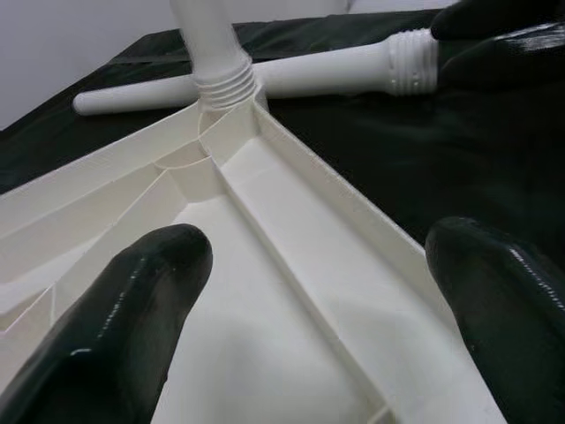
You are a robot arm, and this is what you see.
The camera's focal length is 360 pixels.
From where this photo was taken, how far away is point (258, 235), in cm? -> 21.1
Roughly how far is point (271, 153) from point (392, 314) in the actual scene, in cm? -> 15.8
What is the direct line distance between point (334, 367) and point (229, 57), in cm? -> 23.5
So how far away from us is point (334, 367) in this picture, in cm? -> 14.5
